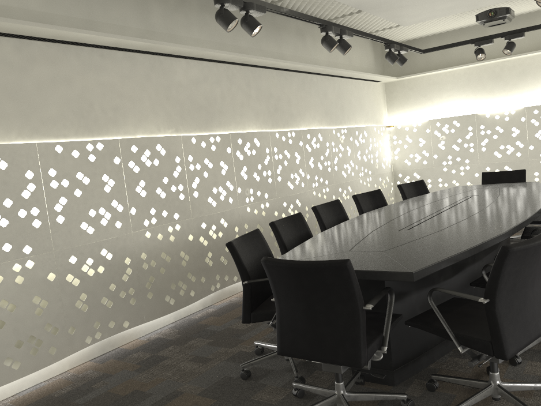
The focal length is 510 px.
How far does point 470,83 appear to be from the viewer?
22.2 ft

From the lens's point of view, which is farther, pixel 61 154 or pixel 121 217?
pixel 121 217

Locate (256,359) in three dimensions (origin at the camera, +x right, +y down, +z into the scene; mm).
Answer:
(-77, 856, 2789)

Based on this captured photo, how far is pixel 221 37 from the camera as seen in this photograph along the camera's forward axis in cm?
451

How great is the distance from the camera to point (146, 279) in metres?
3.64

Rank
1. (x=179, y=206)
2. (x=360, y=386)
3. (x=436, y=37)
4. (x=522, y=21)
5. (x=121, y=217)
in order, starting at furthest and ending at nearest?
(x=436, y=37) → (x=522, y=21) → (x=179, y=206) → (x=121, y=217) → (x=360, y=386)

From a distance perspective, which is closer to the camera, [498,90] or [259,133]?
[259,133]

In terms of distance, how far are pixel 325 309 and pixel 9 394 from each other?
6.53 ft

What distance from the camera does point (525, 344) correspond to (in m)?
2.01

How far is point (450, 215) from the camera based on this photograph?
3.32m

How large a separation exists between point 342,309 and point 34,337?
1.98m

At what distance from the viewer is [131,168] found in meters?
3.57

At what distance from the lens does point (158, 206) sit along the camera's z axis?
3.78 m

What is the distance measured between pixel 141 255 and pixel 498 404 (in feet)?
8.12

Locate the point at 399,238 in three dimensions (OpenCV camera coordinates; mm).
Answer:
(700, 192, 2761)

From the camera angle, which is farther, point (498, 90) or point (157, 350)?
point (498, 90)

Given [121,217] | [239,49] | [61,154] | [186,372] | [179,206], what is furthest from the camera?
[239,49]

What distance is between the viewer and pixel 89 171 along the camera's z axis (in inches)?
130

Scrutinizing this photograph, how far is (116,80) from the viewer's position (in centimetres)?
357

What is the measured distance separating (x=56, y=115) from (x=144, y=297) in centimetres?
136

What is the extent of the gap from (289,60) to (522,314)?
156 inches

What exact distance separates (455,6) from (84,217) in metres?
3.14

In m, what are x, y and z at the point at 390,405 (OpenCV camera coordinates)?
(0.54, 0.92, 2.31)
